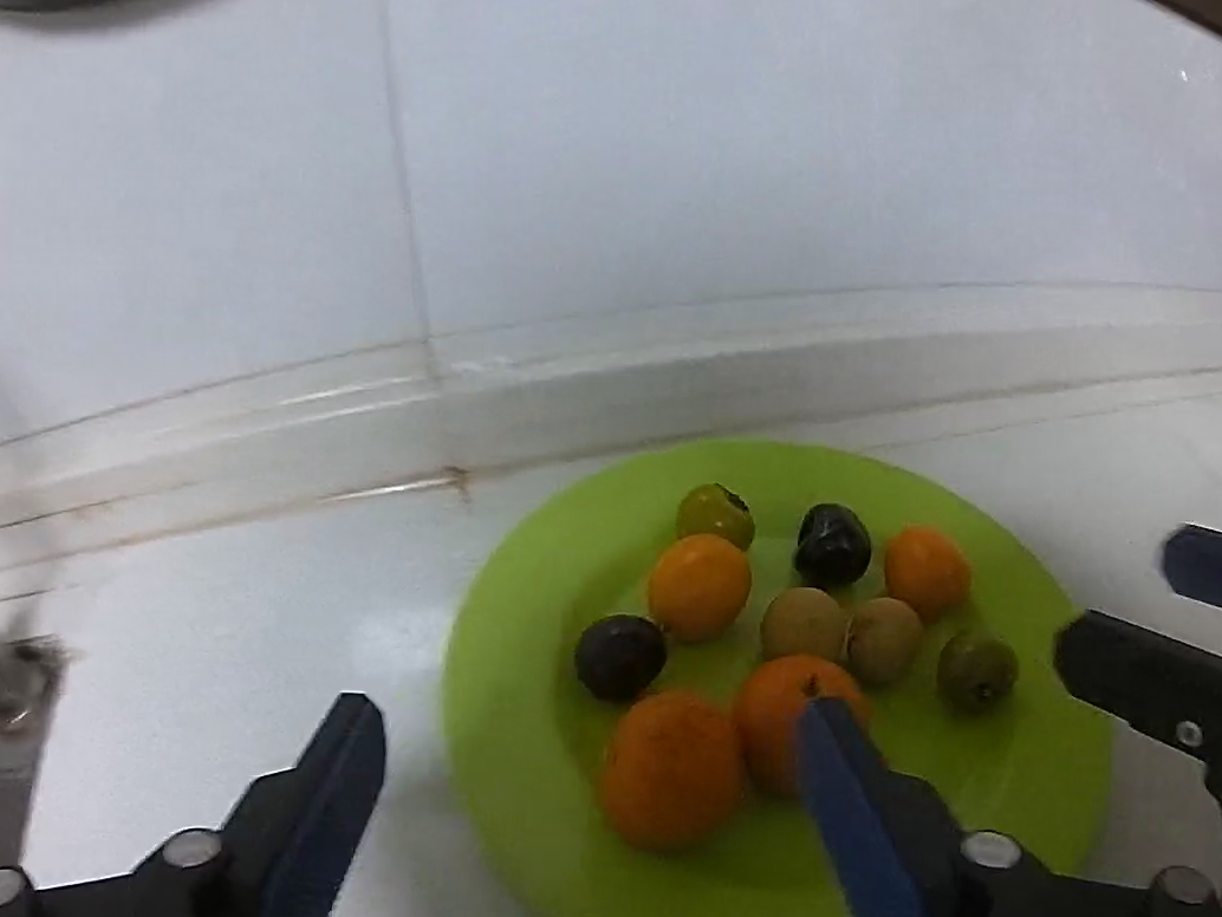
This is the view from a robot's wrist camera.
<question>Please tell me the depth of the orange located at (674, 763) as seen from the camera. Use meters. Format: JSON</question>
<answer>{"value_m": 0.171}</answer>
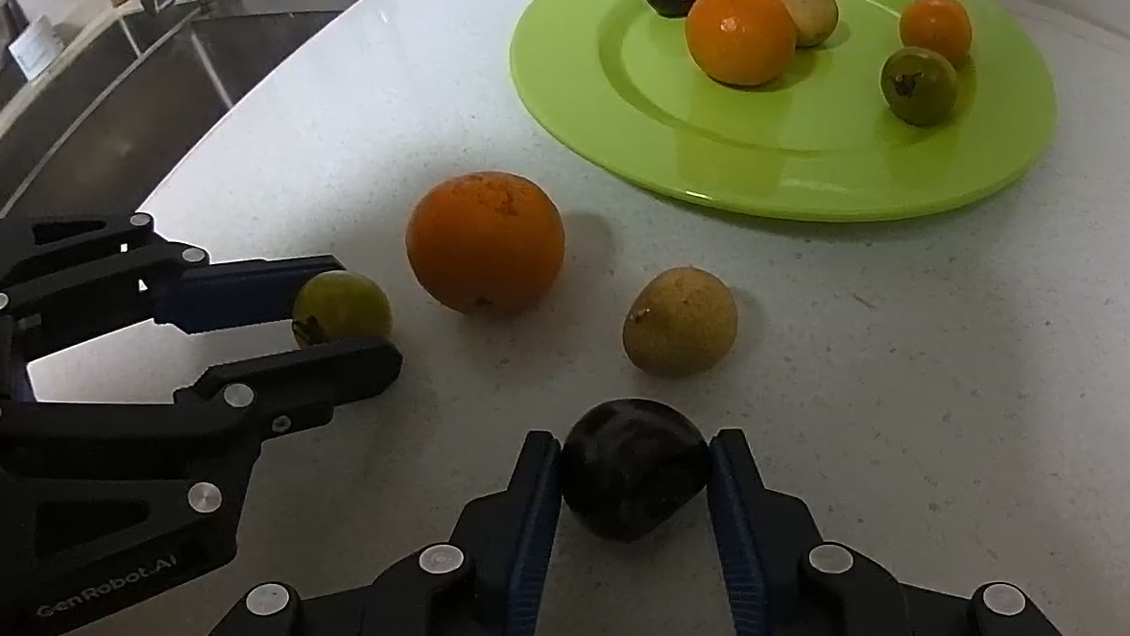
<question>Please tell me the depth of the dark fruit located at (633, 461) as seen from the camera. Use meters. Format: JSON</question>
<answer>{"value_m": 0.107}</answer>
